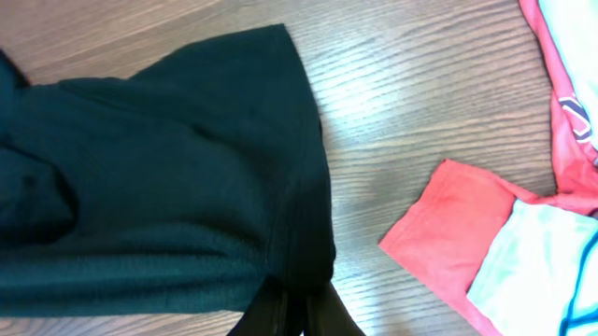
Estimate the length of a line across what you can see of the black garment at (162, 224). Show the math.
Actual span ≈ 33.2 cm
Edge pixels: (152, 66), (169, 312)
Span in pixels = √((169 − 152)² + (312 − 66)²) = 247 px
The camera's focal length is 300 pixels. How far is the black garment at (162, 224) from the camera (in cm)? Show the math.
Depth = focal length × actual span / span in pixels = 300 × 33.2 / 247 = 40.3 cm
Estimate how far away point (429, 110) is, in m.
0.35
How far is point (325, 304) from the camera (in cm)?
6.5
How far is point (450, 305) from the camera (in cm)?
36.3
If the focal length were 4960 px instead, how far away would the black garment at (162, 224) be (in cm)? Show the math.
Depth = focal length × actual span / span in pixels = 4960 × 33.2 / 247 = 666.7 cm
